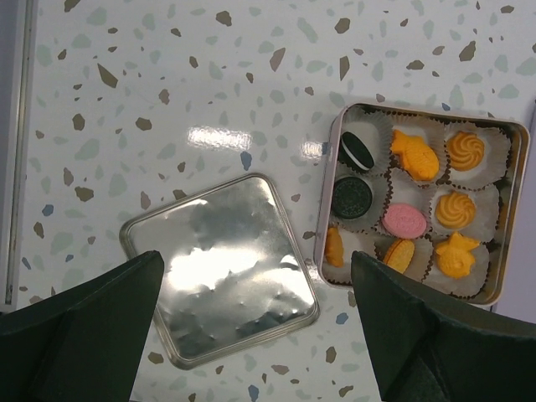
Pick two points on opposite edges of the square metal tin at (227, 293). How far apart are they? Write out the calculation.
Physical size ≈ 18.7 cm
Edges: (191, 196), (248, 347)
Apparent size = sqrt((248 - 191)^2 + (347 - 196)^2) = 161 px
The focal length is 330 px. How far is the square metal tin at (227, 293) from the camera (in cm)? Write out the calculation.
Depth = focal length * physical size / apparent size = 330 * 18.7 / 161 = 38.3 cm
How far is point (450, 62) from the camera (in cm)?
35.5
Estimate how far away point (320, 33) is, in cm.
35.7
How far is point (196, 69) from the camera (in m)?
0.363
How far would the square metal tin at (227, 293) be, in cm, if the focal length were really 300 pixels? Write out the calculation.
Depth = focal length * physical size / apparent size = 300 * 18.7 / 161 = 34.8 cm
